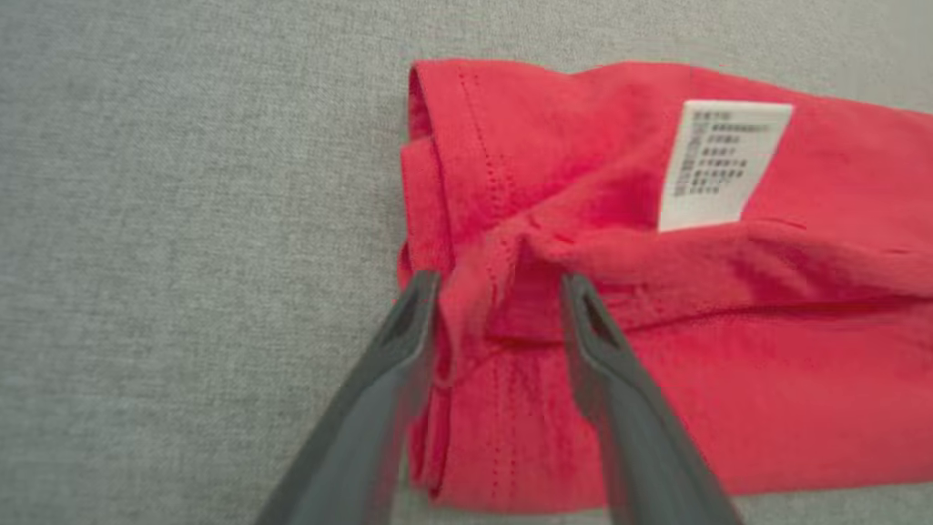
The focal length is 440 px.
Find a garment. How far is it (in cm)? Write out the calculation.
Position in the image: (836, 321)
Edges: (733, 77), (733, 492)
Size in the image = 492 - 77 = 415 px
Physical size ~ 14.3 cm
Distance from the camera = focal length * physical size / size in the image = 440 * 14.3 / 415 = 15.2 cm
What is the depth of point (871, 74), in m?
0.240
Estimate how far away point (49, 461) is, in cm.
9.5
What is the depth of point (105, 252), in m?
0.112
